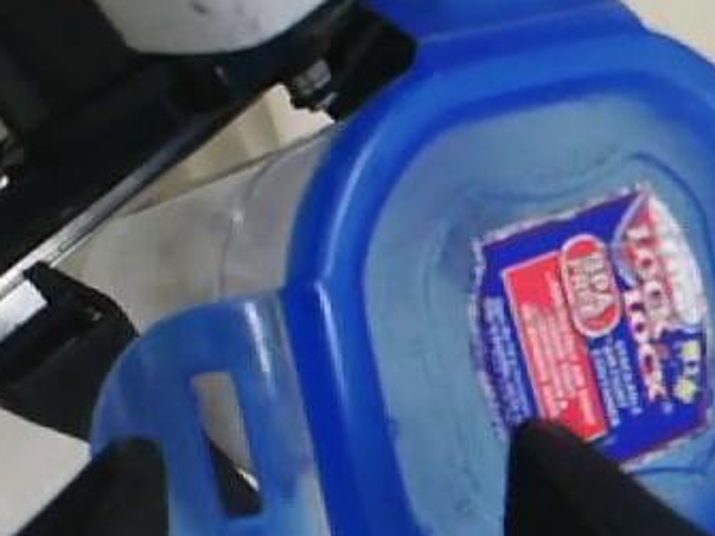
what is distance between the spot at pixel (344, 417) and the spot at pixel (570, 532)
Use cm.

approx 3.2 cm

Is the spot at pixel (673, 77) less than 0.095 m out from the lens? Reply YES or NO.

NO

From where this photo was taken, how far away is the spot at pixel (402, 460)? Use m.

0.123 m or so.

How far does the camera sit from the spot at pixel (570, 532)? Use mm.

It's roughly 95 mm from the lens.

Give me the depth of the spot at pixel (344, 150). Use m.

It's roughly 0.123 m from the lens.

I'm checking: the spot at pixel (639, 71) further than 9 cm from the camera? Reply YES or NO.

YES

